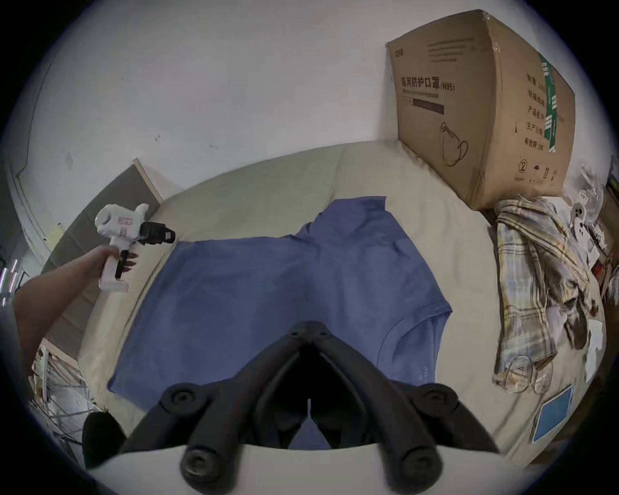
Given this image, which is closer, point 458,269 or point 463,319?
point 463,319

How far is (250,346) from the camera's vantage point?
24.3 cm

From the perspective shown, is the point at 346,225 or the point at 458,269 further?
the point at 346,225

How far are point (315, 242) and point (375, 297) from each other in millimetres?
161

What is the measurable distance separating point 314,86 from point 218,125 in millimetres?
494

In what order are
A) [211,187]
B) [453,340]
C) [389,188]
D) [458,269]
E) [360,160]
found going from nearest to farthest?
[453,340], [458,269], [389,188], [360,160], [211,187]

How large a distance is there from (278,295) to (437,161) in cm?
60.0

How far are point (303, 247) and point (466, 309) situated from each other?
31.0cm

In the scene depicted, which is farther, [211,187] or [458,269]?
[211,187]

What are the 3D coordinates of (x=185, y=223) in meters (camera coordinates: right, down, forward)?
(-0.466, -0.093, 0.586)

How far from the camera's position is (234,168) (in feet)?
2.893

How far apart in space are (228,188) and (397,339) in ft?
2.523

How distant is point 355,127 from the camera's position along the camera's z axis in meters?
0.723

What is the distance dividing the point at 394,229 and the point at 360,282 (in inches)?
5.47

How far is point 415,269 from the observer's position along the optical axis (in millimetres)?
271

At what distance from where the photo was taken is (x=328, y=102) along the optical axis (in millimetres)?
645

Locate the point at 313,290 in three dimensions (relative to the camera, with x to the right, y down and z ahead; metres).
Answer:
(0.006, 0.069, 0.289)

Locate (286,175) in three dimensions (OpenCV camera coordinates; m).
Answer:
(-0.083, -0.260, 0.625)

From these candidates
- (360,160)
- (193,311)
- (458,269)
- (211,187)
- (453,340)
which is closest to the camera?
(453,340)

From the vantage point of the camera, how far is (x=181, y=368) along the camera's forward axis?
0.732 feet

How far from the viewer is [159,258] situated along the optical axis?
0.474 m

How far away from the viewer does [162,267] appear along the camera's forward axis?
438 mm

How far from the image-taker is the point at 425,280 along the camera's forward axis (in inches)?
9.94
